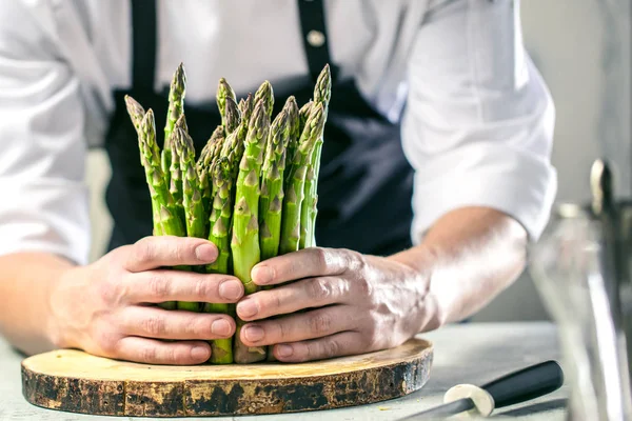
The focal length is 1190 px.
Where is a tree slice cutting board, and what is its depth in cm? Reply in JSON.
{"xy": [221, 382], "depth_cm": 88.6}
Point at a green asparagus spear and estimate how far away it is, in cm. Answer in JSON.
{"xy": [250, 217], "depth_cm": 94.1}
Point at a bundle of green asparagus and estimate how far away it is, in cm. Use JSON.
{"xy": [235, 184], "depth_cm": 96.5}
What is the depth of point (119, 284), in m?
0.959
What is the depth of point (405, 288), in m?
1.036
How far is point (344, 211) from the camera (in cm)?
141.7
